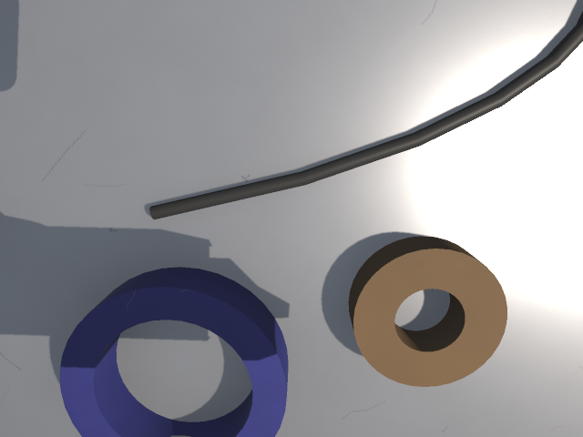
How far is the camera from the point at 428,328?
20.3 centimetres

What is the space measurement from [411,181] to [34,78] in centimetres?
17.7

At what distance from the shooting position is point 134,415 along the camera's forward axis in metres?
0.209

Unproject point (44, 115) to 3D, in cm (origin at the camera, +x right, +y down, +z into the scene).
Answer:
(-11.3, -4.7, 18.1)

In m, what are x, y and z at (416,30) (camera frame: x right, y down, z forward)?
(0.054, -0.080, 0.169)

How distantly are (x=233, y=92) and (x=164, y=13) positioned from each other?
0.142 feet

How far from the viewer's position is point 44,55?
17.5cm

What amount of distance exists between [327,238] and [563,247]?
11.4 centimetres

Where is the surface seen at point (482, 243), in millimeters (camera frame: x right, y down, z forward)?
(92, 12, 191)

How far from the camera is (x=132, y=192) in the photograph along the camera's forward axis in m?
0.189

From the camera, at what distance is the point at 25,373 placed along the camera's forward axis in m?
0.215

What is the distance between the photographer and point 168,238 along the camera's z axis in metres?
0.194

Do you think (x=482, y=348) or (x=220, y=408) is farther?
(x=220, y=408)

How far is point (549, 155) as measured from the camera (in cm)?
18.0

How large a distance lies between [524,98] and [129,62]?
6.89 inches

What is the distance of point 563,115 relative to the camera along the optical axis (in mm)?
176

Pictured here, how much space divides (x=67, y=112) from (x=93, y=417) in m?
0.146

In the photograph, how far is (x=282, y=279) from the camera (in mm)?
198

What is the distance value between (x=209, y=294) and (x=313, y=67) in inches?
4.34
